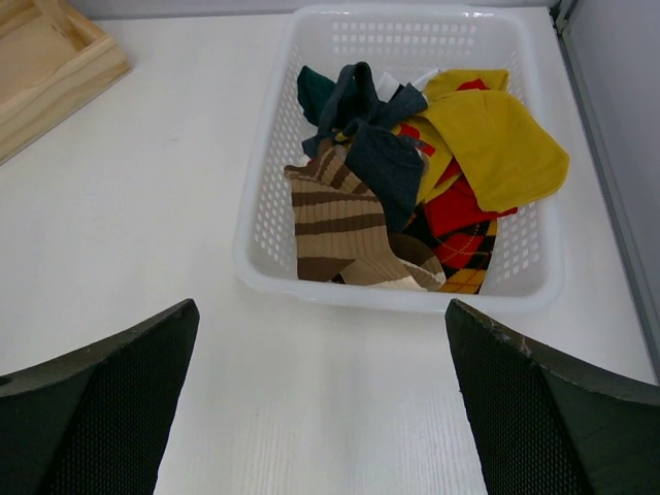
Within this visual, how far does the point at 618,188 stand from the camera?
489 millimetres

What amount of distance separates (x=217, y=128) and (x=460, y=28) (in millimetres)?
319

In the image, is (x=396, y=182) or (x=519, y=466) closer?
(x=519, y=466)

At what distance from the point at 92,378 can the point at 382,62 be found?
0.503 m

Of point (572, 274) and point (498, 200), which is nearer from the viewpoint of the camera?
point (498, 200)

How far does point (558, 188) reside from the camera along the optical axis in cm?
32.8

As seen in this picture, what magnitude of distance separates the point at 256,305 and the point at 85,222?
0.792 ft

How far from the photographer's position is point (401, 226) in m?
0.393

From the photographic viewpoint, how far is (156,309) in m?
0.427

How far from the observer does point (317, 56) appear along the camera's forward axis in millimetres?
486

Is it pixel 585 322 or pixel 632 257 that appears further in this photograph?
pixel 632 257

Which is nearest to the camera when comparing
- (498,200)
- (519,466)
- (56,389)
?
(56,389)

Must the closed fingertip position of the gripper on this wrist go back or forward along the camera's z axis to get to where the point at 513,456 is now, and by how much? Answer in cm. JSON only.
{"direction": "back", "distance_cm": 5.2}

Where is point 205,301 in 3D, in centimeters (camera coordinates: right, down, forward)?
(-13.2, 5.4, 42.8)

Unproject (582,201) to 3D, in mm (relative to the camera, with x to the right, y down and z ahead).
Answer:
(285, -56, 453)

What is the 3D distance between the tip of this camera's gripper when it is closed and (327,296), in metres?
0.166

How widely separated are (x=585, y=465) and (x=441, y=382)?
32.6cm

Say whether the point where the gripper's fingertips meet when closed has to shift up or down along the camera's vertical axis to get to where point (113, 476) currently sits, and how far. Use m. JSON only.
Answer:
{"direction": "down", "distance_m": 0.031}

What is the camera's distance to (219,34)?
1.993 ft

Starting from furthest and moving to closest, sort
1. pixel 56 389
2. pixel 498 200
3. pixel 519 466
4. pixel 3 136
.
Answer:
1. pixel 3 136
2. pixel 498 200
3. pixel 519 466
4. pixel 56 389

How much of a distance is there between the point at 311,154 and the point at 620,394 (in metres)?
0.381

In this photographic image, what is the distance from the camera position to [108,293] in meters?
0.439

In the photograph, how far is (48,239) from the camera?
1.549ft

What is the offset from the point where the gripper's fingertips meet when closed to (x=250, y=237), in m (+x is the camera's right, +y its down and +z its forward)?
(-0.064, -0.031, 0.195)

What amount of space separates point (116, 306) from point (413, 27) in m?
0.455

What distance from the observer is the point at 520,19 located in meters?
0.432

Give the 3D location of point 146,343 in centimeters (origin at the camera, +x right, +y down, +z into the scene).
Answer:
(-4.8, 2.5, 10.6)
